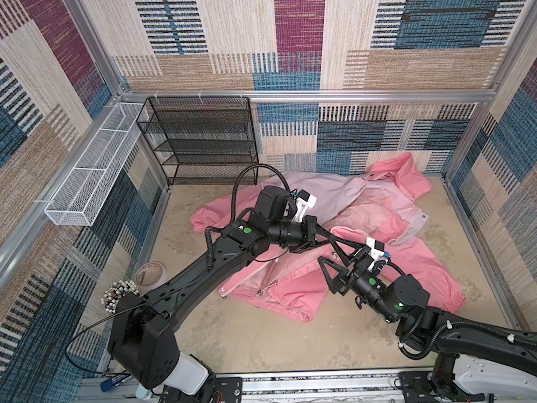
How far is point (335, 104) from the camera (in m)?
1.018
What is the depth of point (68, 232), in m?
0.743
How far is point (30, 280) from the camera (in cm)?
63.5
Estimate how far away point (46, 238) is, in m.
0.678
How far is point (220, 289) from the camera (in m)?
0.880
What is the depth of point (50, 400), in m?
0.681
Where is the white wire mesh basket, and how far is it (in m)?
(78, 199), 0.714 m
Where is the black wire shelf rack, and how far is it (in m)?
(196, 139), 1.119 m
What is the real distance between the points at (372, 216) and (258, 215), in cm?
54.3
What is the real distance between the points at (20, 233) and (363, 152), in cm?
104.2
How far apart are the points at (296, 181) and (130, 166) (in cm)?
58.8
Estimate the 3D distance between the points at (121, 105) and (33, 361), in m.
0.703
